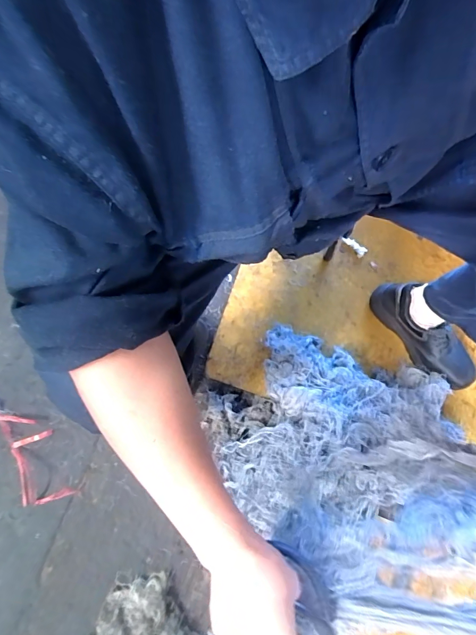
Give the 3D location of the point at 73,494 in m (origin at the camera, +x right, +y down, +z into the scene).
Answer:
(-0.341, 0.363, 0.758)

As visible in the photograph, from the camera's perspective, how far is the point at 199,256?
0.278 meters

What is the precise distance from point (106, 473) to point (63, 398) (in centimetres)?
51.4

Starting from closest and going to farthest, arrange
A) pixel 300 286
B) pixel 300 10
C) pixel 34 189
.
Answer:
pixel 300 10 < pixel 34 189 < pixel 300 286

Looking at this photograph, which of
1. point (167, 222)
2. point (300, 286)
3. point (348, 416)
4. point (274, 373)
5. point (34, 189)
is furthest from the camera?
point (300, 286)

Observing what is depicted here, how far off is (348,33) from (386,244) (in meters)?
0.790

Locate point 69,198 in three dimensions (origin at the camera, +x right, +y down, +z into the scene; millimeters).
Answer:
(-90, -64, 190)

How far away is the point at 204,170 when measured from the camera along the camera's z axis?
8.69 inches

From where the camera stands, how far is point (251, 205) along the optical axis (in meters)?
0.237

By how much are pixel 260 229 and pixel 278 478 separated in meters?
0.535

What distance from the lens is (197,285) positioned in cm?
38.3

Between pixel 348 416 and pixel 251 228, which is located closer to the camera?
pixel 251 228

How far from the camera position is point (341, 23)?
0.155 m

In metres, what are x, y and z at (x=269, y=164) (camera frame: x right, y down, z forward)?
(0.019, -0.093, 0.220)

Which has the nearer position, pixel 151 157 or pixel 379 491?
pixel 151 157

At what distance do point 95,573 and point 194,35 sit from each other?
0.884 meters

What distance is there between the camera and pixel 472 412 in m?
0.843

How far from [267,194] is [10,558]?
88.7cm

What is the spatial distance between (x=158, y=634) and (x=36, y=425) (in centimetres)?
45.3

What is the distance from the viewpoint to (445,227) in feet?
1.571

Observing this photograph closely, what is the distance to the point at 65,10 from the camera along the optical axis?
0.144 metres

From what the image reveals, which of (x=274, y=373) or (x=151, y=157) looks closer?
(x=151, y=157)

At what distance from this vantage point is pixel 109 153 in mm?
182
